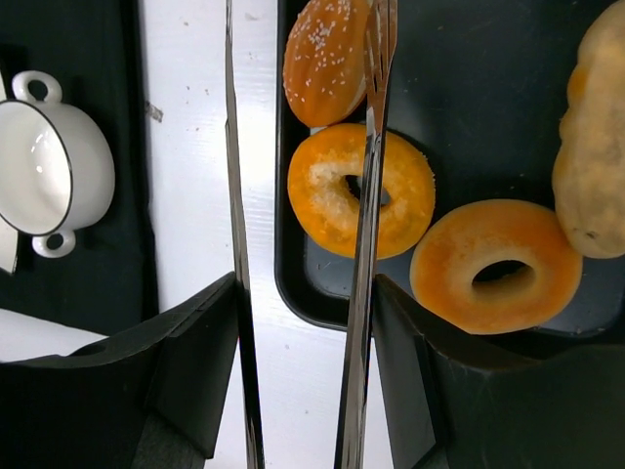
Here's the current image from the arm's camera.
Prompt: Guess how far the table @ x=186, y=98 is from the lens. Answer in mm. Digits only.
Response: 303

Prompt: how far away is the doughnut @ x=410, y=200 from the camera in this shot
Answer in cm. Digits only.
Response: 22.9

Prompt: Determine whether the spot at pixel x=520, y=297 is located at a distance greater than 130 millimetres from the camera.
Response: Yes

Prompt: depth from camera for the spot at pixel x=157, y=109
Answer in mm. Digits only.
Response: 313

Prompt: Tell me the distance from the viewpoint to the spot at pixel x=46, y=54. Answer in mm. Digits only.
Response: 323

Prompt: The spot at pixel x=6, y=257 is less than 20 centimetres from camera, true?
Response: No

